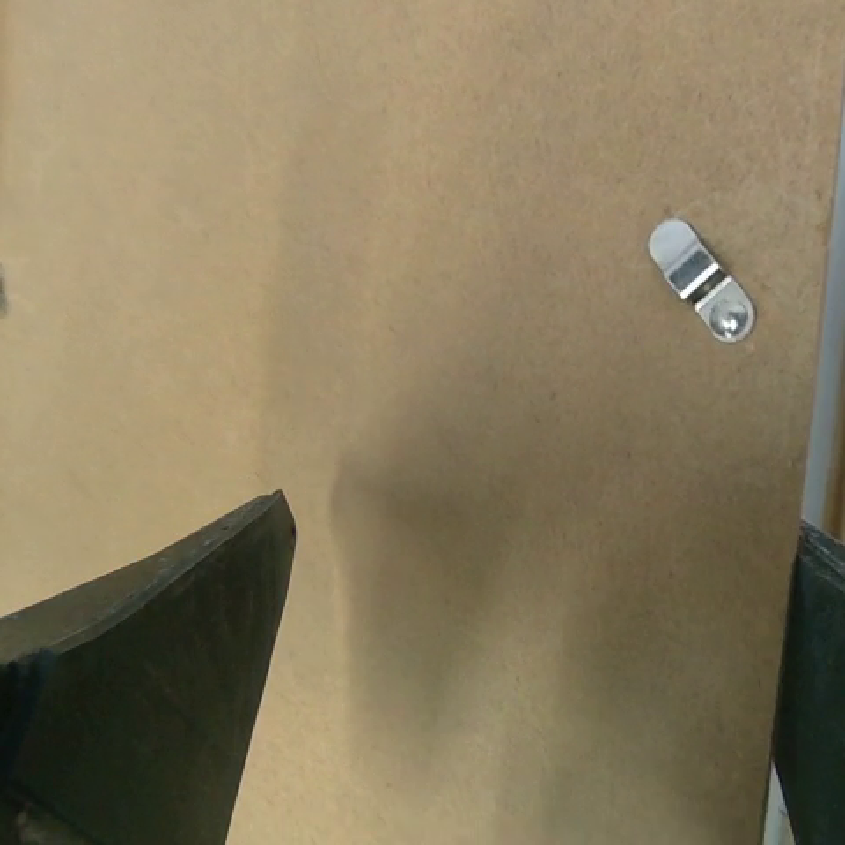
<question>The board at column 328, row 198 vs the metal clip at column 701, row 282, closer to tool tip? Return JSON.</question>
<answer>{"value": "metal clip"}</answer>
